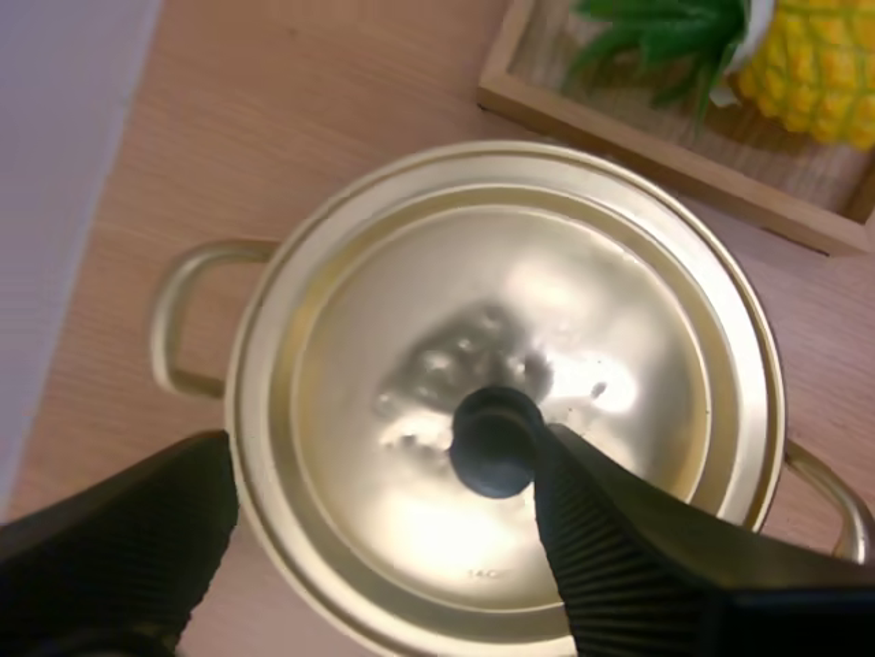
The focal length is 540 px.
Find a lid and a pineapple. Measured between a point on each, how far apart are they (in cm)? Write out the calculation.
Lid: pixel (602, 314), depth ≈ 16.0 cm
Pineapple: pixel (818, 67), depth ≈ 15.9 cm
Difference in the image plane ≈ 9.8 cm
Depth difference = 16.0 − 15.9 = 0.1 cm
Total distance = √(difference in the image plane² + depth difference²) = √(9.8² + 0.1²) = 9.8 cm
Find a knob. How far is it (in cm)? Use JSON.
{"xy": [491, 442], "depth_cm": 13.6}
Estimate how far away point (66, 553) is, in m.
0.069
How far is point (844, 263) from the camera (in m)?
0.217
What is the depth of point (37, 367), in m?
0.252
